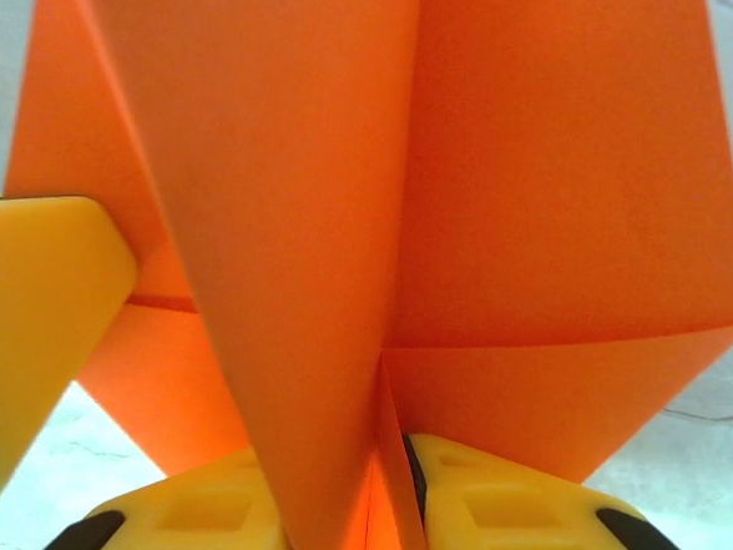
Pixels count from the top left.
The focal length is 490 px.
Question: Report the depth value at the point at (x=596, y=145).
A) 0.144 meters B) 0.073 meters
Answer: B

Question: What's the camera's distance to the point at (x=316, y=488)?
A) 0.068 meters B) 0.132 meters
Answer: A

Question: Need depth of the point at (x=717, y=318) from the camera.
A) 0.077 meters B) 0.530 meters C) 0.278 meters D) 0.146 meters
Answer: A

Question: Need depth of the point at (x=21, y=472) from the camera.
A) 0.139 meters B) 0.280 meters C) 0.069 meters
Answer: A

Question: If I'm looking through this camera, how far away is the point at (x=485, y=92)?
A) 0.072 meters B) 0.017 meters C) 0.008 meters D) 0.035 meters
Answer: A

